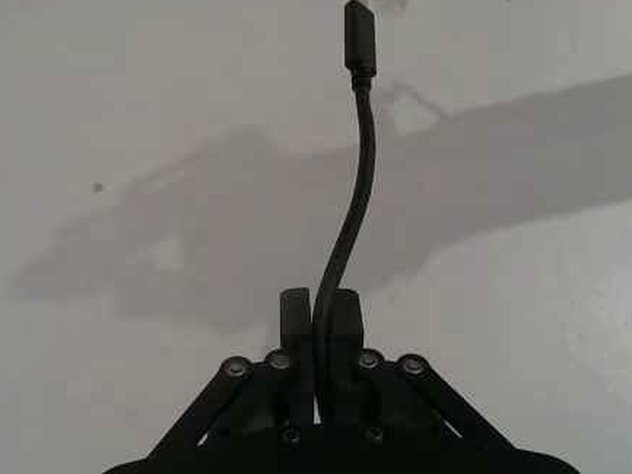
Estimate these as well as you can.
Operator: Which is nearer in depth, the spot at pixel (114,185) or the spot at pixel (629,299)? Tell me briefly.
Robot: Pretty sure it's the spot at pixel (629,299).
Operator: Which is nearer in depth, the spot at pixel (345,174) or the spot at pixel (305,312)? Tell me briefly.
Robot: Pretty sure it's the spot at pixel (305,312).
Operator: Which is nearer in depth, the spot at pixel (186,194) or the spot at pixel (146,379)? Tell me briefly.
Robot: Pretty sure it's the spot at pixel (146,379).
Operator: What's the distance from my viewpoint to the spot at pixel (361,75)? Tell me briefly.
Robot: The camera is 19.0cm from the spot at pixel (361,75).
